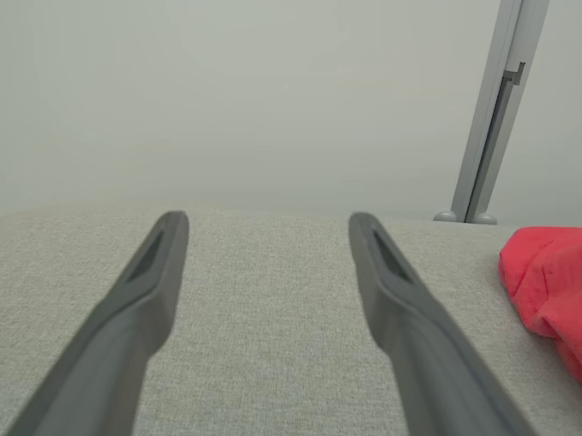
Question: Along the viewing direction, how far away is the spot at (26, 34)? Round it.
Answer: 26 inches

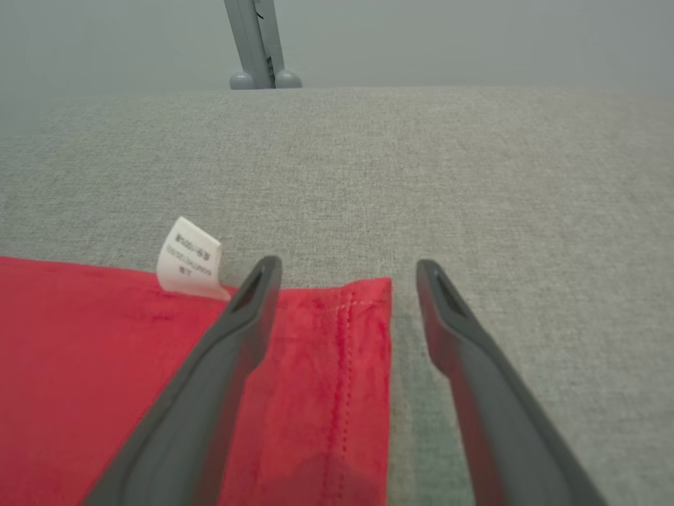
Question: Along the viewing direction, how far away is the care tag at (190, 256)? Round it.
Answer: 4 inches

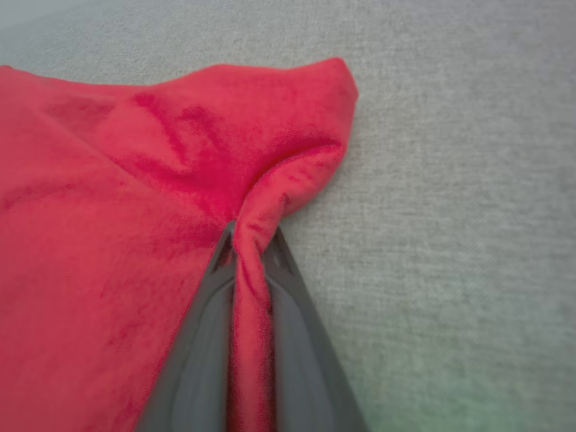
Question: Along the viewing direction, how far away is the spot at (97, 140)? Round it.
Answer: 4 inches

